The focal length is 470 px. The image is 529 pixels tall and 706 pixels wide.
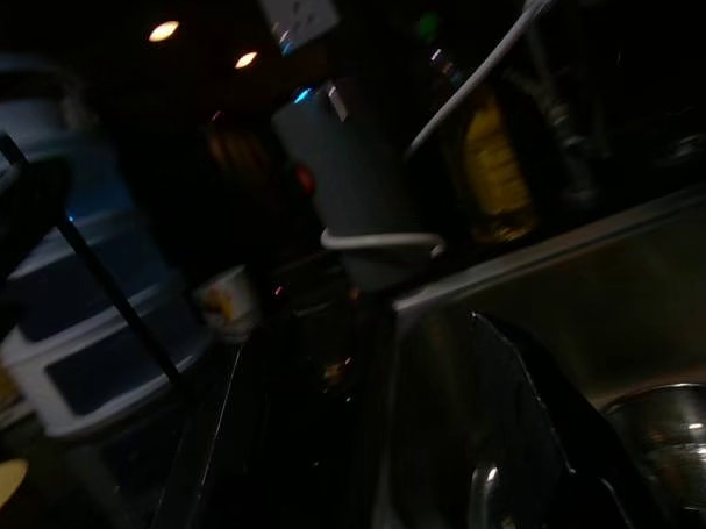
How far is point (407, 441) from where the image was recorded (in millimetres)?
368

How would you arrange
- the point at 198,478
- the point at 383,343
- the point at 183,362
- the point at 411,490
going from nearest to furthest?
the point at 198,478 < the point at 411,490 < the point at 383,343 < the point at 183,362

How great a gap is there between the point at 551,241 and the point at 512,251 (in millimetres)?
42

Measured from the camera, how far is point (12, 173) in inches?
8.48

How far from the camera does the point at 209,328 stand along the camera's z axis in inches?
24.92

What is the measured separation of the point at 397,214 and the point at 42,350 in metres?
0.414

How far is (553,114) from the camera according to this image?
1.699 ft

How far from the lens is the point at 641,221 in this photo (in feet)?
1.584

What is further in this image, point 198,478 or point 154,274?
point 154,274

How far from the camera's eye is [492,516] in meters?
0.391

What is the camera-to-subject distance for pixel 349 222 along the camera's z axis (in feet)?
1.737

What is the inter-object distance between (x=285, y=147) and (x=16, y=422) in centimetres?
59.6

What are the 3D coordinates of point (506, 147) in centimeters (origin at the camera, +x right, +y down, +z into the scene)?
(16.5, -12.7, 50.5)

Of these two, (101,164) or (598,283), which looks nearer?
(598,283)

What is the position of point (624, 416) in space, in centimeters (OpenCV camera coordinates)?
(24.9, 14.0, 43.5)

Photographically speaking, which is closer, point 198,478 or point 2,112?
point 198,478

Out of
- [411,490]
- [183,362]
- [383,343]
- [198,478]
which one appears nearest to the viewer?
[198,478]

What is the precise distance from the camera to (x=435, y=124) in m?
0.511

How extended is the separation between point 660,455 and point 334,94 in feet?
1.373

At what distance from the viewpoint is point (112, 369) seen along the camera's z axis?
0.530 m

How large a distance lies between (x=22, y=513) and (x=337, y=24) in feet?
1.964

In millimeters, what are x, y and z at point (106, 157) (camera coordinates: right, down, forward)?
(-317, -138, 592)

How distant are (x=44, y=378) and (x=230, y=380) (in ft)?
1.776
